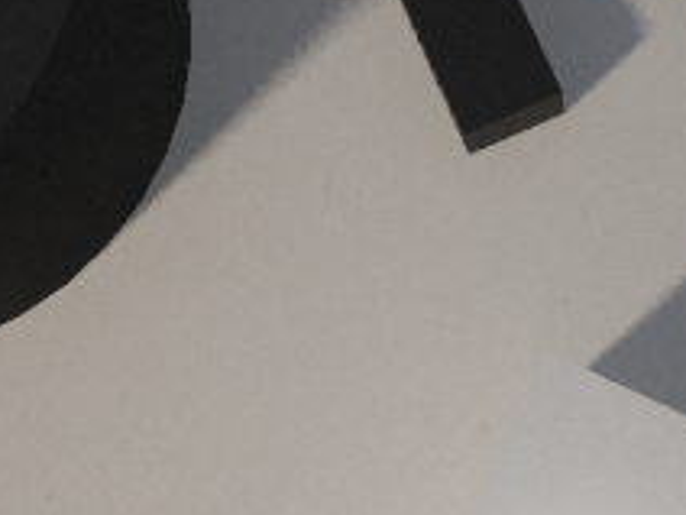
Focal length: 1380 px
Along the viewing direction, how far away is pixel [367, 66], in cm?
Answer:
23.3 centimetres
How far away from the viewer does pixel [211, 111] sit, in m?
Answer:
0.236 metres
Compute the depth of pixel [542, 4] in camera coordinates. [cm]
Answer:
23.0 centimetres
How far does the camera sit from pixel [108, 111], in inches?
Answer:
8.3 inches
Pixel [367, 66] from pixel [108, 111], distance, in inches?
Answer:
1.8 inches
